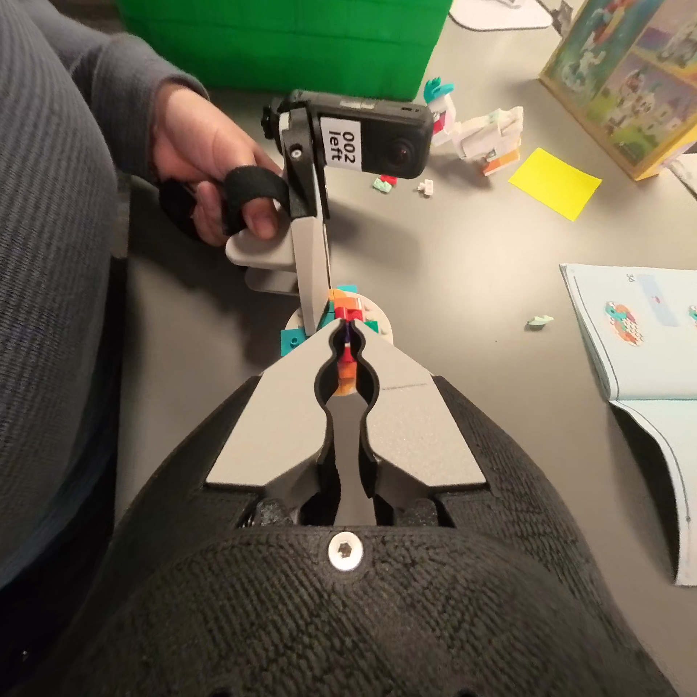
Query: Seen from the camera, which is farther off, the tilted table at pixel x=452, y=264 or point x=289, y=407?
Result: the tilted table at pixel x=452, y=264
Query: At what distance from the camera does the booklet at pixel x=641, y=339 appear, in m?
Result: The camera is 0.243 m from the booklet at pixel x=641, y=339.
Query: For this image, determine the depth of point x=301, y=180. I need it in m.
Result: Approximately 0.160 m.
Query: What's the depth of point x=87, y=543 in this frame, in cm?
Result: Its depth is about 21.8 cm.
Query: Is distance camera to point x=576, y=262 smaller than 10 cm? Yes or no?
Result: No.
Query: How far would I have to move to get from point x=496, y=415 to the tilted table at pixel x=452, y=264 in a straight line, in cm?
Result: I'd say 13.3 cm.
